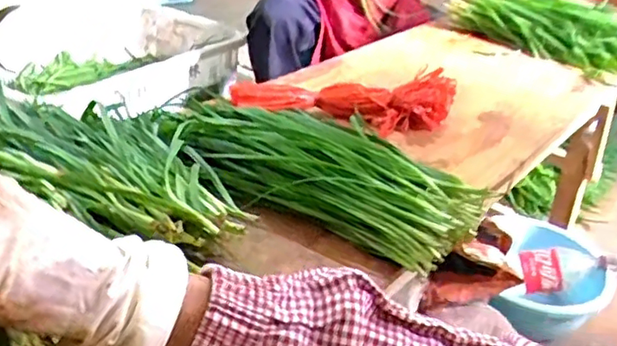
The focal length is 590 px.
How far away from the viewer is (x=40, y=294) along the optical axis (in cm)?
21.0

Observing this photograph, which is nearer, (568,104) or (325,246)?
(325,246)

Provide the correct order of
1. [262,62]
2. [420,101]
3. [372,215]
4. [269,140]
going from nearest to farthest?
[372,215]
[269,140]
[420,101]
[262,62]

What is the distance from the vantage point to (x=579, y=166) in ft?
3.98

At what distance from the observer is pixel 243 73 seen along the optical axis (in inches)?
60.46

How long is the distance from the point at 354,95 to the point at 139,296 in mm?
667

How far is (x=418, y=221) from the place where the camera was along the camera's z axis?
0.59 meters

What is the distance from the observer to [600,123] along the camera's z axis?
1.10 meters

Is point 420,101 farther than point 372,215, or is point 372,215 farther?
point 420,101

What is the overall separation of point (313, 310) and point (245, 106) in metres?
0.58

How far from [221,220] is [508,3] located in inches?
32.18

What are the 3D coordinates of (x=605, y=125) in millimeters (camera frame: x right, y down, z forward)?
(564, -90, 1122)

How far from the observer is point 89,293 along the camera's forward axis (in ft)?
0.72

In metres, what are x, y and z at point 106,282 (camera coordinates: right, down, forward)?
(-0.077, 0.042, 0.224)

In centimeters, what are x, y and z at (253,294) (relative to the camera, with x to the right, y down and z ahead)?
(-2.4, 5.3, 25.8)

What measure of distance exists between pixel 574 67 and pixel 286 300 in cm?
98.0

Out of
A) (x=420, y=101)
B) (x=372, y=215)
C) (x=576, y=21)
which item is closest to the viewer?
(x=372, y=215)

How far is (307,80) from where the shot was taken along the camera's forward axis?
105.5 centimetres

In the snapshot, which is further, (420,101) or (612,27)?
(612,27)

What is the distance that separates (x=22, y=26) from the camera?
1.67m

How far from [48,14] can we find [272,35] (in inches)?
34.46

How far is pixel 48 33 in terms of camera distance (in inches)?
67.62

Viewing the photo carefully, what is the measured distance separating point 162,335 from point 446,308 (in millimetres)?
852
